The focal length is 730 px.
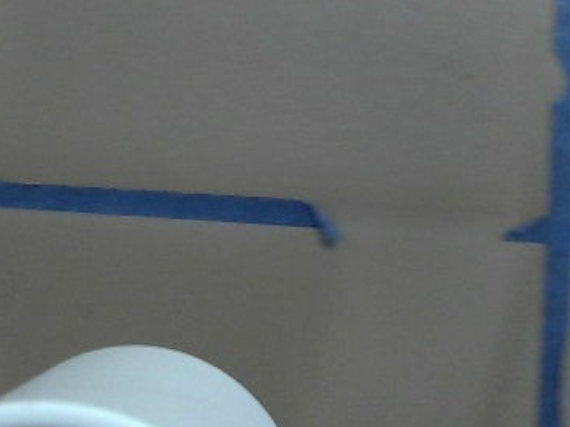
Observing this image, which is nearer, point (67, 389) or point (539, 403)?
point (67, 389)

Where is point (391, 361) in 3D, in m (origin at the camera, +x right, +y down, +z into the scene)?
(0.038, 0.053, 0.269)

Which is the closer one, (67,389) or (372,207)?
(67,389)

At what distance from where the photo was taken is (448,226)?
0.875 ft

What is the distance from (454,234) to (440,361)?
0.150ft

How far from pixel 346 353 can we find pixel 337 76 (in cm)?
9.9

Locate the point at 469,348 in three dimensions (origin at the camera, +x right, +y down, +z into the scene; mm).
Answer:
(65, 48, 269)

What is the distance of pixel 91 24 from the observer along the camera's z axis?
0.860 ft

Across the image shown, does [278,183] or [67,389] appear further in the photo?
[278,183]

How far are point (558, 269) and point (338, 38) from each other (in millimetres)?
113

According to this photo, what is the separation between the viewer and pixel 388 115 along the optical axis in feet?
0.868

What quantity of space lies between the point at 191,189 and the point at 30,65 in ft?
0.245

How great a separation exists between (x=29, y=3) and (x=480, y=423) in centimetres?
22.3

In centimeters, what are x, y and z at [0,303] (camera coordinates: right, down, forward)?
(-10.5, 3.4, 26.6)

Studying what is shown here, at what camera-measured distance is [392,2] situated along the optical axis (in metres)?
0.263

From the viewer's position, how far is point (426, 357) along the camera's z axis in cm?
26.9

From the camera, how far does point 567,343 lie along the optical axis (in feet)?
0.883

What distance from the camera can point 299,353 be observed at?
0.268 meters

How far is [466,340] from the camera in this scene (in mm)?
268

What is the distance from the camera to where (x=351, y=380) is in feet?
0.882

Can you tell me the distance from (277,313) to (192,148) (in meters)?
0.067
